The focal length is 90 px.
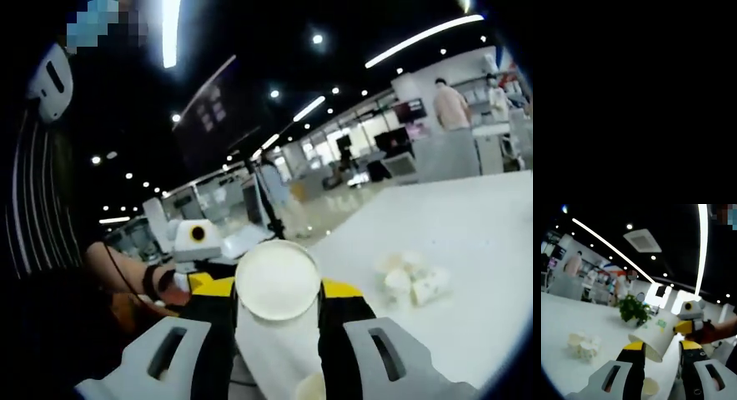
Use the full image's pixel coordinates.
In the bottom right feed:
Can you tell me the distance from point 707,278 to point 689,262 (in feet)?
3.80

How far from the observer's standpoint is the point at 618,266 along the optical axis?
5524 mm

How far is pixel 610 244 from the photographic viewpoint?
2919 mm

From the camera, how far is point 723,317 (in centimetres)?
298.4

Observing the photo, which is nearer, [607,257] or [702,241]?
[702,241]

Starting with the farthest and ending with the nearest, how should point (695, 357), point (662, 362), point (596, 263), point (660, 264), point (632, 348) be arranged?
point (596, 263), point (660, 264), point (662, 362), point (632, 348), point (695, 357)

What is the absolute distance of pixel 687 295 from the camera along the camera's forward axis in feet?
15.57

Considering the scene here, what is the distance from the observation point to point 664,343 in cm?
11.6

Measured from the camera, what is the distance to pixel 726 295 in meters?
2.73

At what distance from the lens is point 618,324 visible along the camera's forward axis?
2.675 feet

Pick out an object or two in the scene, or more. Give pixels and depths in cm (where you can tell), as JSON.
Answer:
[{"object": "square ceiling vent", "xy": [641, 241], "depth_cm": 198.4}, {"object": "leafy green plant", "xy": [632, 309], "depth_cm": 76.2}, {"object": "dark ceiling", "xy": [602, 220]}]

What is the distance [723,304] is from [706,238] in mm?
4724

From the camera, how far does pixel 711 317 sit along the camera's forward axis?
3692mm

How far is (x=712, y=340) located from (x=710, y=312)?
528.9 centimetres

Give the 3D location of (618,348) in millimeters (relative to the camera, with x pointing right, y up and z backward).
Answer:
(-132, -263, -450)

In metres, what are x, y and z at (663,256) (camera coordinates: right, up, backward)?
(0.802, 1.713, -2.849)

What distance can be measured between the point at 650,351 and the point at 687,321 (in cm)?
9.4

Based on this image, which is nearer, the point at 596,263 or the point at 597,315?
the point at 597,315
